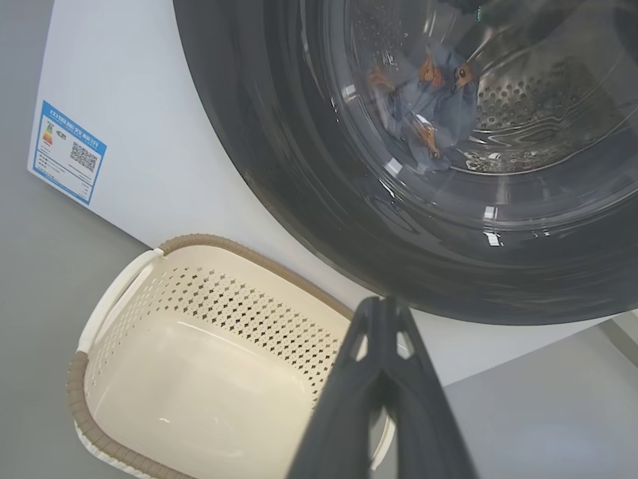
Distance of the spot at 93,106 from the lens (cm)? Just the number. 39.2
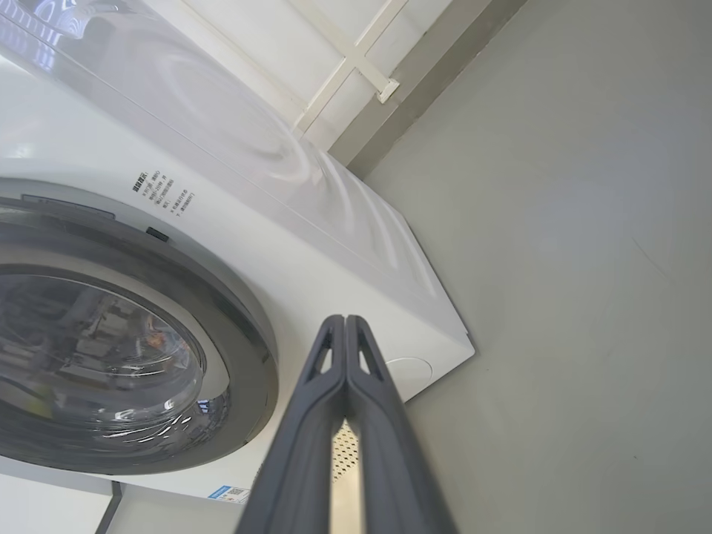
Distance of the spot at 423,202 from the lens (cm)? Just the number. 78.6
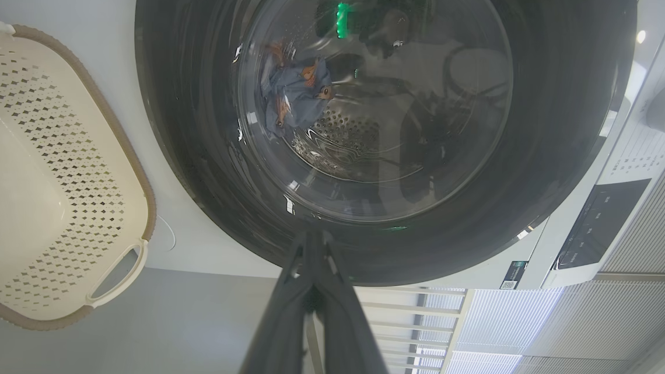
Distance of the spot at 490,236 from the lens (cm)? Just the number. 33.9
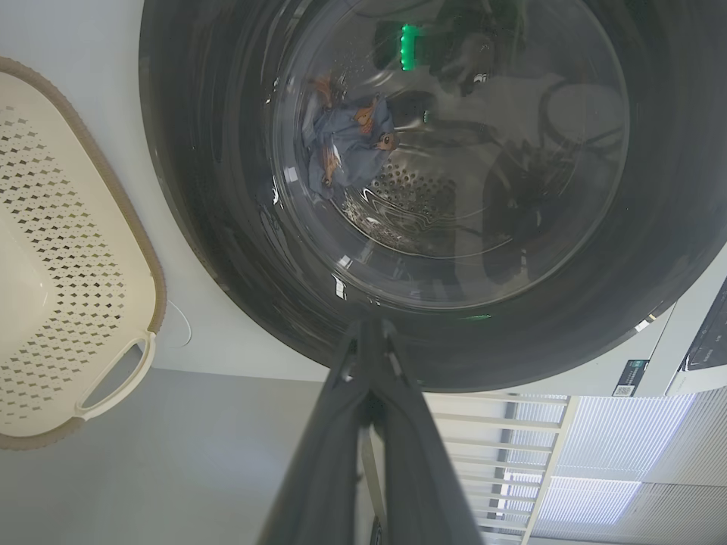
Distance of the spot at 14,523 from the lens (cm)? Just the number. 38.8
